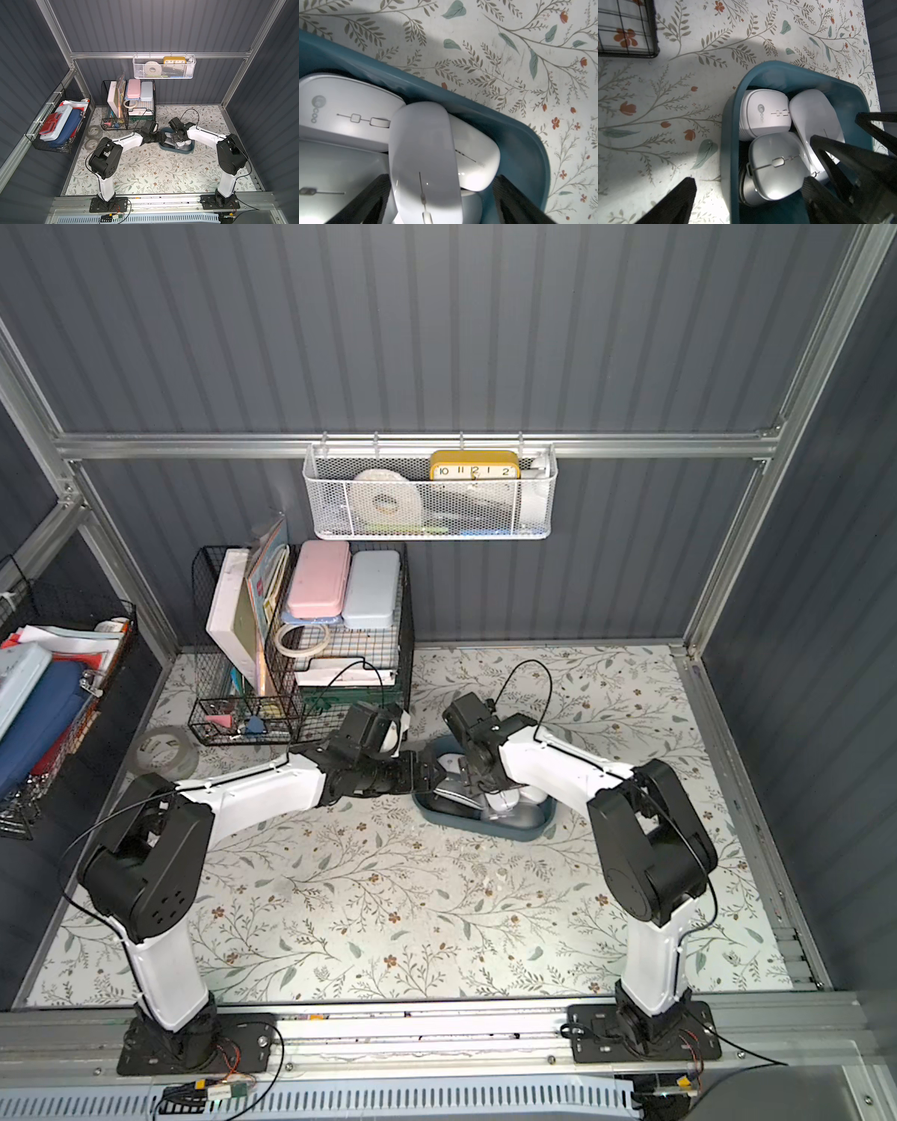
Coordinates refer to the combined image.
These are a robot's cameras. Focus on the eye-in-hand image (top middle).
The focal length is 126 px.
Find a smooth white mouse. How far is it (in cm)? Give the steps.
Pixel: (424, 151)
Endpoints: (389, 170), (456, 160)
Span in the image = sqrt((456 - 389)^2 + (170 - 160)^2) = 68 px
Actual span ≈ 5.0 cm
Depth = focal length * actual span / span in the image = 126 * 5.0 / 68 = 9.3 cm
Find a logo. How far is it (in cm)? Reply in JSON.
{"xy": [319, 101], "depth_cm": 9.8}
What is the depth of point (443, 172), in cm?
9.4
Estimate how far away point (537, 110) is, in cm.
18.5
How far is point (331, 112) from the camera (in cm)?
10.1
